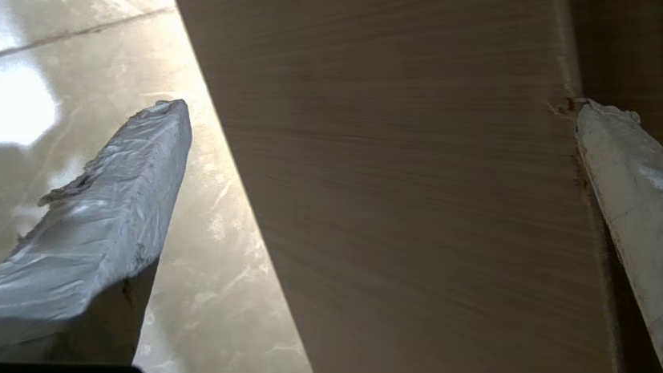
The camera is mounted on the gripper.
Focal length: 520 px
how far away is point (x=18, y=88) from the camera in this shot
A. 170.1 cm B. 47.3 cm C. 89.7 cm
B. 47.3 cm
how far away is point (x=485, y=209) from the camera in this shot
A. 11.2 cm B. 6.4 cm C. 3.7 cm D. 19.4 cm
D. 19.4 cm
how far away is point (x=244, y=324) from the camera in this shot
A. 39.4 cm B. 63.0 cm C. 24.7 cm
B. 63.0 cm
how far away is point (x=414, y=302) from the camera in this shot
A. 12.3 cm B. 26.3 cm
B. 26.3 cm
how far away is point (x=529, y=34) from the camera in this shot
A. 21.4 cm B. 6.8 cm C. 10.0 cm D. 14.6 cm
D. 14.6 cm
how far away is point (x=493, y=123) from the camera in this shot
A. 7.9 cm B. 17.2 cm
B. 17.2 cm
